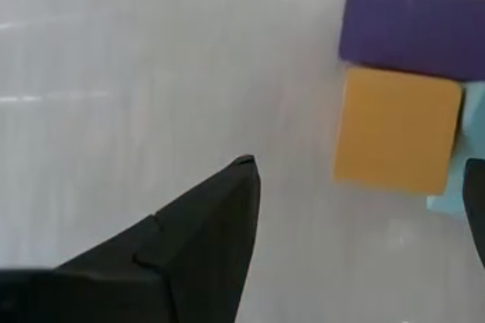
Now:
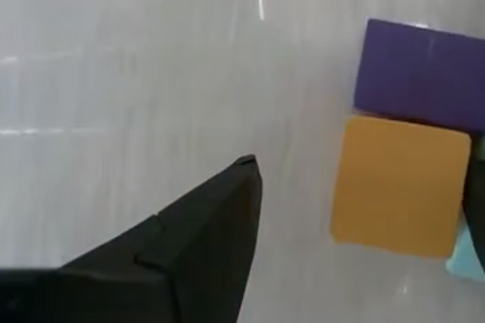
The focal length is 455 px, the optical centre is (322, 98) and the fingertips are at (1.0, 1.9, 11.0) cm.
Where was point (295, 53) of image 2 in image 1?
[287, 10]
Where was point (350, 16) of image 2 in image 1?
out of view
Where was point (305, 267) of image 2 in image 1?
[308, 207]
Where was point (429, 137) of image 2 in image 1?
[422, 88]
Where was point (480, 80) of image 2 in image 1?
[458, 31]
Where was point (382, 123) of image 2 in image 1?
[378, 75]
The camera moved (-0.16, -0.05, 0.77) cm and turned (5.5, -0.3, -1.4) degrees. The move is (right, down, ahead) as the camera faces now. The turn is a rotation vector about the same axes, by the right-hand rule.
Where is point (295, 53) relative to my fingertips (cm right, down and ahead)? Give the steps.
Match in image 1: (287, 10)
Lens distortion: small
Without the rotation = (287, 10) rotated by (-5.5, 0.3, 1.4) degrees = (291, 54)
Shift in x = 291 − 295 = -4 px, too small to triangulate
Depth ≈ 14.2 cm
Right of the camera = (x − centre x) × depth ÷ focal length = (295 − 322) × 14.2 ÷ 455 = -0.8 cm
Down from the camera = (y − centre y) × depth ÷ focal length = (53 − 98) × 14.2 ÷ 455 = -1.4 cm
From the fingertips = (right, down, depth) − fingertips = (-0.8, -1.4, 14.2) − (1.0, 1.9, 11.0) = (-1.8, -3.3, 3.2) cm
Between the fingers? no
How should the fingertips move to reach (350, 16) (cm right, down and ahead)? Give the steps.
Match in image 1: out of view, so can't triangulate
Depth ≈ 14.1 cm
Right of the camera = (x − centre x) × depth ÷ focal length = (350 − 322) × 14.1 ÷ 455 = 0.9 cm
Down from the camera = (y − centre y) × depth ÷ focal length = (16 − 98) × 14.1 ÷ 455 = -2.5 cm
From the fingertips = (right, down, depth) − fingertips = (0.9, -2.5, 14.1) − (1.0, 1.9, 11.0) = (-0.1, -4.4, 3.1) cm
Between the fingers? no
